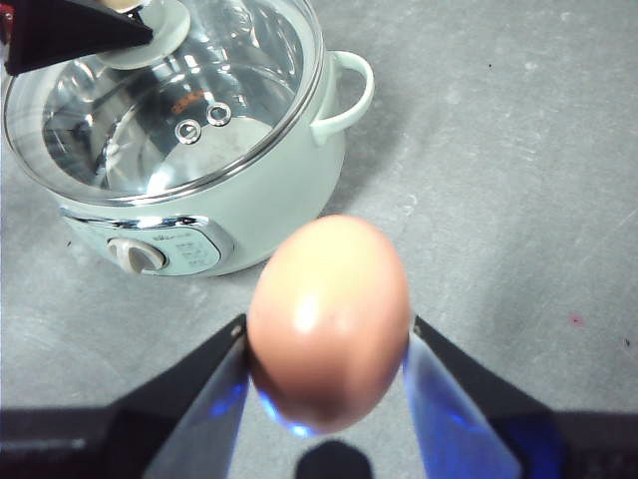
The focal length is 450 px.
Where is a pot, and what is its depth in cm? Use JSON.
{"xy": [186, 149], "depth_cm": 43.1}
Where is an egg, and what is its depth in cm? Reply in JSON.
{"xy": [329, 313], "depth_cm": 10.2}
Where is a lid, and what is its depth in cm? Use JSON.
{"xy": [154, 122], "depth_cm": 41.7}
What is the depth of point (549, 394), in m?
0.323
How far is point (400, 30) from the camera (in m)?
0.513
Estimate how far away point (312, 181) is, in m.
0.344
